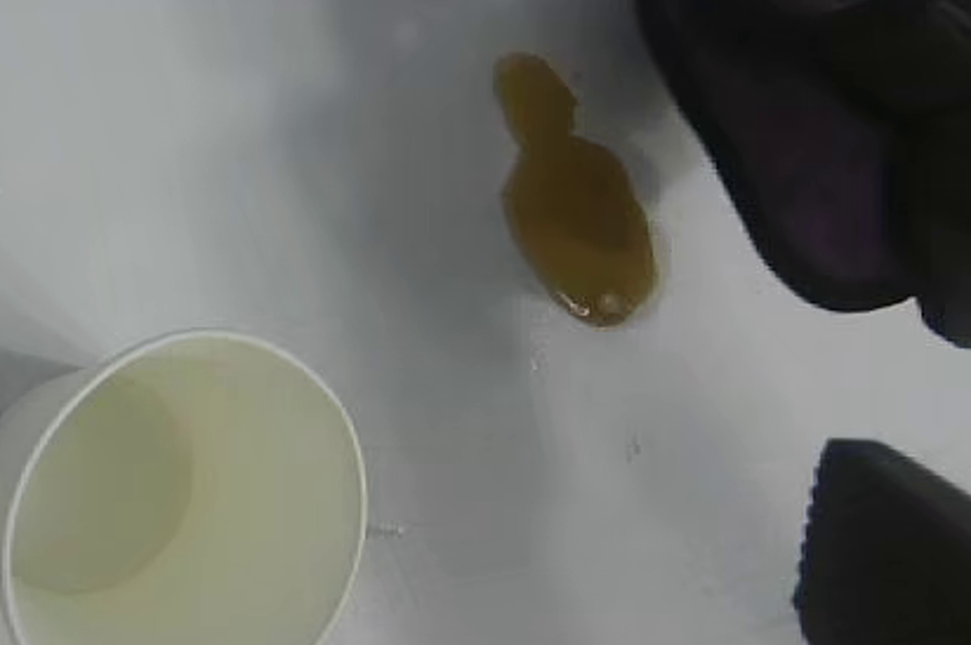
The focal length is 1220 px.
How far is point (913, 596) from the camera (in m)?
0.103
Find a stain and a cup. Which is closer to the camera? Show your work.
Stain: at (576, 215), depth ≈ 37.0 cm
Cup: at (173, 556), depth ≈ 29.8 cm
Depths: 29.8 < 37.0
Closer to the camera: cup
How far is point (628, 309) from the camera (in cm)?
37.9
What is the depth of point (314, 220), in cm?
32.9
